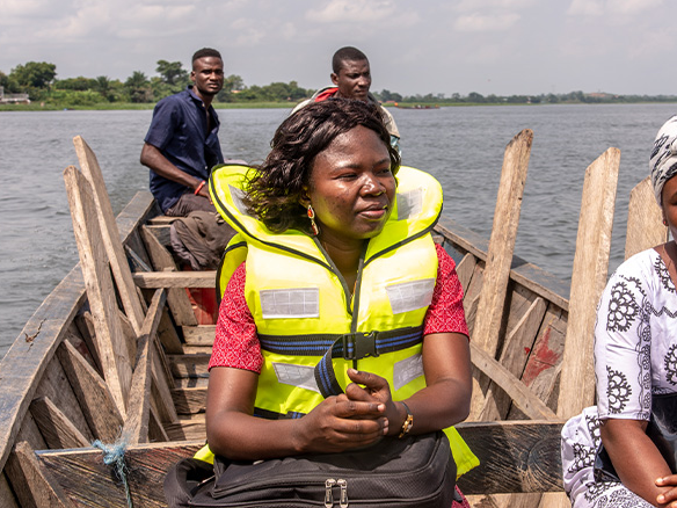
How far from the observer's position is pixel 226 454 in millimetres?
1830

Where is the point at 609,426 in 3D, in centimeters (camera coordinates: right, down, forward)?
(71, 45, 200)

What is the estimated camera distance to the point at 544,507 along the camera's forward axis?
3002 millimetres

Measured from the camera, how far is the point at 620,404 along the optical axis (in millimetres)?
1969

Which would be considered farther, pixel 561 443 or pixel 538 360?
pixel 538 360

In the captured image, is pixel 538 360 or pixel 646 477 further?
pixel 538 360

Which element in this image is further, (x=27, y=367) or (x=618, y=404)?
(x=27, y=367)

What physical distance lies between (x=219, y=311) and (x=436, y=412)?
611 millimetres

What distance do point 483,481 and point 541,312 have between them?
1.78m

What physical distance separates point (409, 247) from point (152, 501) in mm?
1233

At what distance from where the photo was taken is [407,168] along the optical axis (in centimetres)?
247

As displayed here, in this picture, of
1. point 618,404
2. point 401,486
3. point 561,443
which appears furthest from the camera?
point 561,443

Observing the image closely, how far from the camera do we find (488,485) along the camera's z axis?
258 centimetres

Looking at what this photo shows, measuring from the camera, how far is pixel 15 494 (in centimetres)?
259

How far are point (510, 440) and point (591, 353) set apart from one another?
2.55ft

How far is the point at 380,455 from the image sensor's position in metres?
1.76

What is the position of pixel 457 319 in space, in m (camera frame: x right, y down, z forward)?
(0.32, 0.17, 2.04)

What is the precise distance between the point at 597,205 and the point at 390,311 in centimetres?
169

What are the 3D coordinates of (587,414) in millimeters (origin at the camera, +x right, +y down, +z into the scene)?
(743, 479, 2268)

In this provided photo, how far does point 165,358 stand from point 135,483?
243 cm

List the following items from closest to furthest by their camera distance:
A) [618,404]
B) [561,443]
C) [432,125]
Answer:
[618,404] < [561,443] < [432,125]

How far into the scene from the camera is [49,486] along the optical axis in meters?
2.59

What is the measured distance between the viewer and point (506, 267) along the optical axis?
14.1 feet
